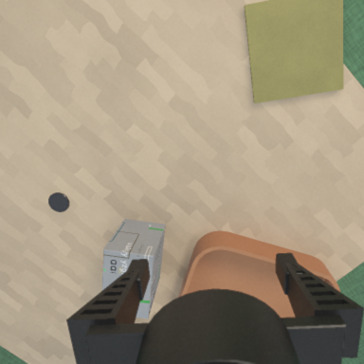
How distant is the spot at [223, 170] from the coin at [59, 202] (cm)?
They're about 15.5 cm apart.
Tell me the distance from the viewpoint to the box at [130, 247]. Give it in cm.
I'd estimate 21.8 cm.
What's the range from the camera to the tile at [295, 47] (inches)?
Close to 7.9 in.
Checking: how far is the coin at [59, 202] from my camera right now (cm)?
26.4 cm, roughly.
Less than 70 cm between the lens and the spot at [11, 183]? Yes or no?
Yes.
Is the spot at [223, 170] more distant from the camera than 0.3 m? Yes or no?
No.
